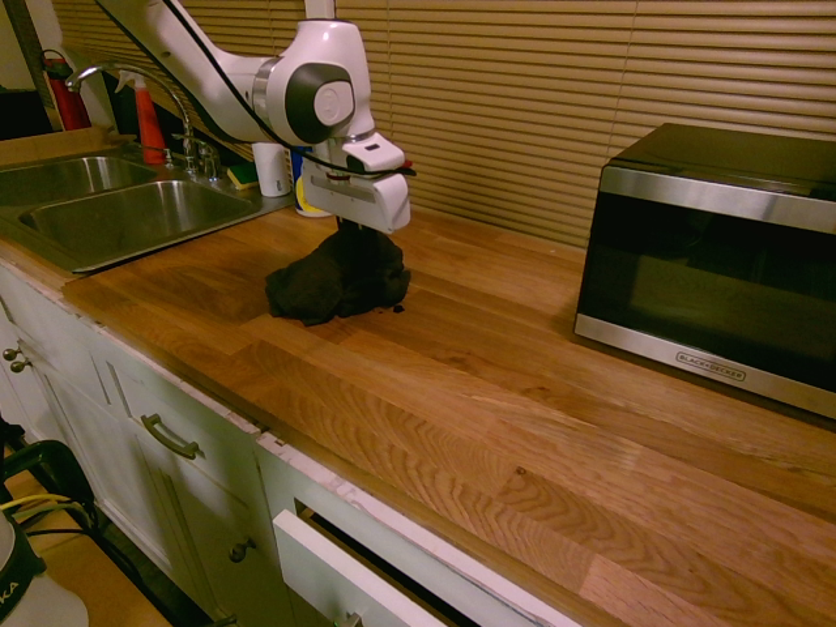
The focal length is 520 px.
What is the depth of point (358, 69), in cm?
63.6
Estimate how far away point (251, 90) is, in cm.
57.1
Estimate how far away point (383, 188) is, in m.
0.662
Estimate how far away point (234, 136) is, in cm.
62.5
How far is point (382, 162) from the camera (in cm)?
65.5
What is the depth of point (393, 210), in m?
0.680
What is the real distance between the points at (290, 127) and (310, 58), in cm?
8.0
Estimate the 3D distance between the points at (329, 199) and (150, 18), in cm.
32.6
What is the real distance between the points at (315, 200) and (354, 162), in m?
0.151
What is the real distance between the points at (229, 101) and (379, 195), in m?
0.203
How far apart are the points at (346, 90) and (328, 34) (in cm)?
6.6
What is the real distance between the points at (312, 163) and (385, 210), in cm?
15.7
